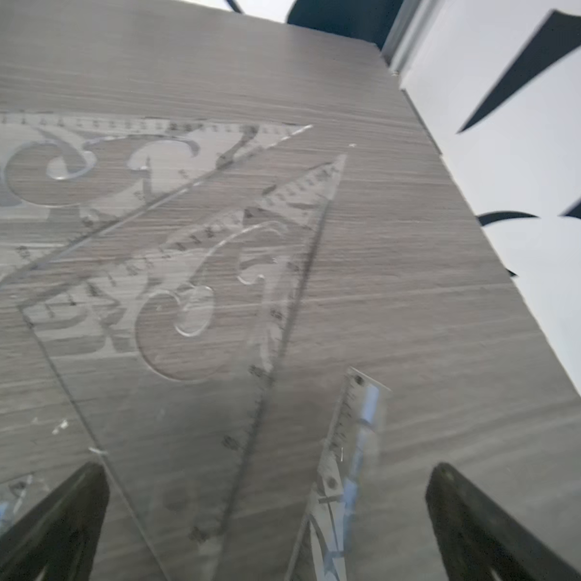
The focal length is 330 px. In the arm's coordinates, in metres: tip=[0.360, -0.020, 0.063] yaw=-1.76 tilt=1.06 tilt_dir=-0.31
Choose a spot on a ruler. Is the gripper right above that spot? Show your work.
Ruler: at (33, 180)
Going straight down, the gripper lands at: (254, 492)
Offset right in the picture: about -0.135 m
Offset up in the picture: about 0.140 m
Picture right, in the arm's axes = (cos(yaw), sin(yaw)) = (cos(-1.76), sin(-1.76)) = (-0.188, -0.982)
Picture up, in the arm's axes = (-sin(yaw), cos(yaw)) = (0.982, -0.188)
Move = offset right * picture right + offset up * picture up = -0.135 * (-0.188, -0.982) + 0.140 * (0.982, -0.188) = (0.163, 0.106) m
Target = tip + move = (0.360, -0.020) + (0.163, 0.106) = (0.523, 0.086) m
Length of the move = sqrt(0.163^2 + 0.106^2) = 0.194 m
Lined up (within 0.02 m)? 0.194 >= 0.02, so no
